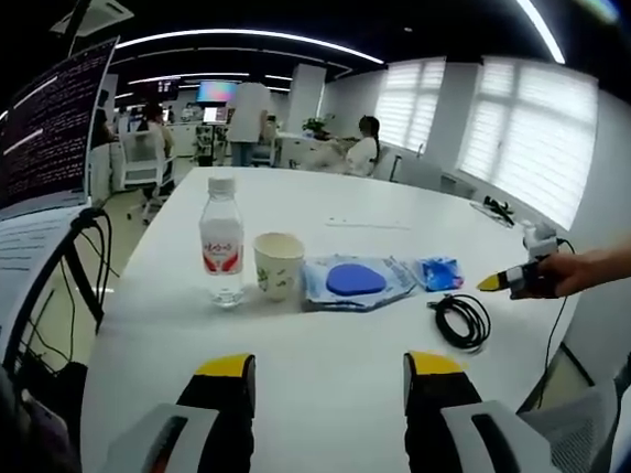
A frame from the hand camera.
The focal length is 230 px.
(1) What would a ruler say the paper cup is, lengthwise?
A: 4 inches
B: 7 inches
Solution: A
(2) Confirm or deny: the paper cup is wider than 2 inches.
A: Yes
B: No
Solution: A
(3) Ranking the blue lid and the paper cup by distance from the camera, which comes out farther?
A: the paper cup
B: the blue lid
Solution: B
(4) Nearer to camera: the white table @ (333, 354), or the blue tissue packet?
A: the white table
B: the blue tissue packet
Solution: A
